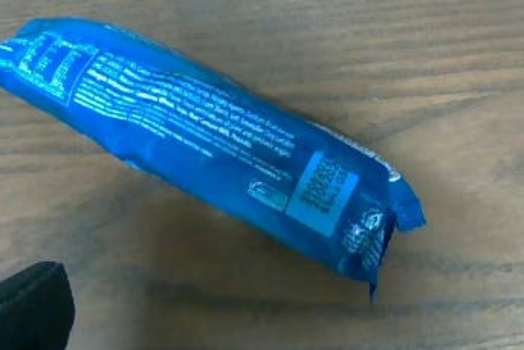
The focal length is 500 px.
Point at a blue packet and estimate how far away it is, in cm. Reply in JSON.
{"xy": [283, 173], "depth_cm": 16.5}
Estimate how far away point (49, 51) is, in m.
0.184
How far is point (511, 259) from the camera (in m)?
0.193
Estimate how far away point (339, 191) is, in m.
0.160
